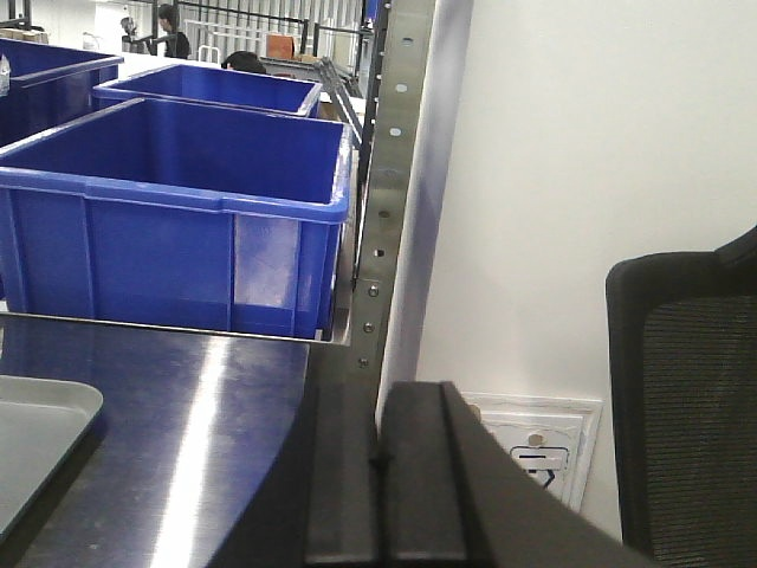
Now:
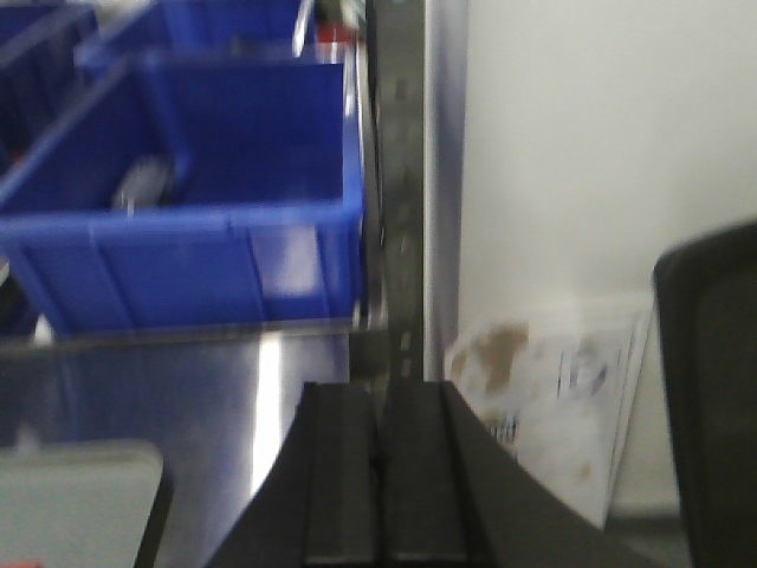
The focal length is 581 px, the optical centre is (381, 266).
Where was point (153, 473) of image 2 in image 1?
[88, 408]
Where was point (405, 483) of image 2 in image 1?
on the gripper
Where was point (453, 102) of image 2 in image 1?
[439, 172]
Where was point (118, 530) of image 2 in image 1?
[40, 451]
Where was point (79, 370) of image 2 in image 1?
[28, 330]
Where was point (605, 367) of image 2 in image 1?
[553, 469]
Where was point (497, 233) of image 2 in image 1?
[462, 304]
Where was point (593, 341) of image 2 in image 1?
[543, 438]
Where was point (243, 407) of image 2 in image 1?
[193, 382]
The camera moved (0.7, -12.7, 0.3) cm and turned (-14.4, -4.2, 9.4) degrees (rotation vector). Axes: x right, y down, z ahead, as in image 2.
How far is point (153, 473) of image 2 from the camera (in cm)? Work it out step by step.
In image 1: (88, 408)
Lens distortion: small
With the camera's turn undone = (88, 408) rotated by (14.4, 4.2, -9.4) degrees = (163, 297)
Disparity in y = 297 - 473 = -176 px
Pixels from centre = 297 - 266 = 31 px
Depth = (focal length * move down - pixels from centre * move ahead) / disparity = (581 * (-12.7) - 31 * 0.3) / (-176) = (-7378.7 - 9.3) / (-176) = -7388 / (-176) = 42.0 cm
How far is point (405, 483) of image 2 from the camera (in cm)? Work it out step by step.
In image 1: it moves with the camera, so can't triangulate
Depth: about 8.6 cm
